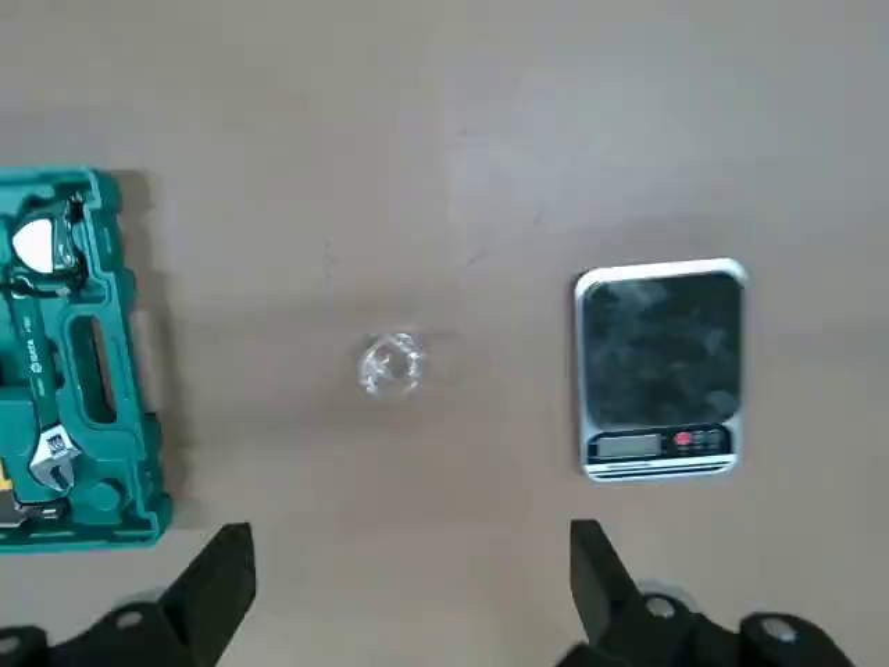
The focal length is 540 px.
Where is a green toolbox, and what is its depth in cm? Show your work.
Pixel: (81, 485)
Opposite edges: (86, 168), (86, 548)
Size in pixels = 548 - 168 = 380 px
Actual size ≈ 32.4 cm
Distance from the camera = focal length · actual size / size in pixels = 540 · 32.4 / 380 = 46.0 cm
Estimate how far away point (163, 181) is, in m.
0.475
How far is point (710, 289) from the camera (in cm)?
46.6
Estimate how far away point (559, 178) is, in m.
0.468
